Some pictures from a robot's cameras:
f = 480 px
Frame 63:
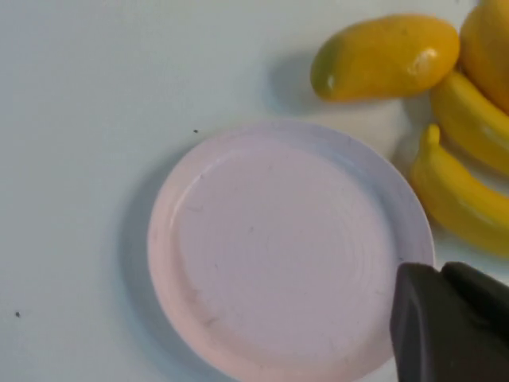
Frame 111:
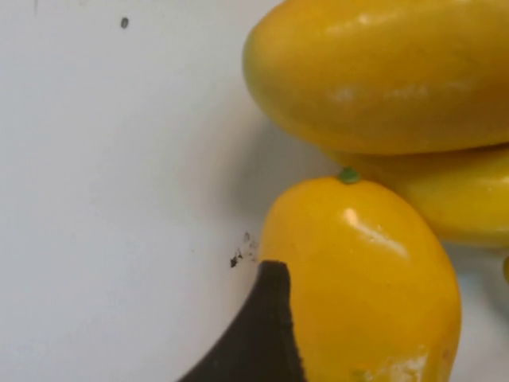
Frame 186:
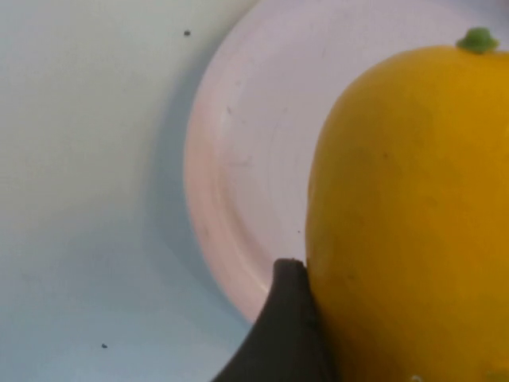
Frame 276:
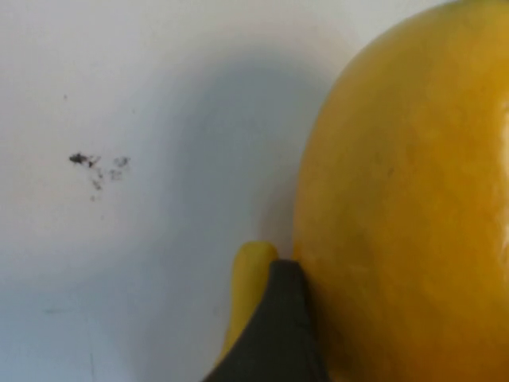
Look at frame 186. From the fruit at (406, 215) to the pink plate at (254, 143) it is 0.144 metres.
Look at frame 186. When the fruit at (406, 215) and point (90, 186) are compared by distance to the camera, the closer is the fruit at (406, 215).
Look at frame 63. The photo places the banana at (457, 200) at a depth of 0.324 metres.
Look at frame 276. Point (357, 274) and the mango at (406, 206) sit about 0.016 metres from each other.
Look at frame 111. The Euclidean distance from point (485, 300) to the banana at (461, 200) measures 0.062 metres.
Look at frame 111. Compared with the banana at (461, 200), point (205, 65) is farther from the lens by 0.044 metres.
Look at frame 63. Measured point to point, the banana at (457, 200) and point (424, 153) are 0.042 metres apart.
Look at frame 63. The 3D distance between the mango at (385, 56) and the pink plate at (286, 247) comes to 0.152 metres.
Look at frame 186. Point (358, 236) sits 0.094 metres from the camera.
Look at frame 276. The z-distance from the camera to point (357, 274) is 0.087 metres.
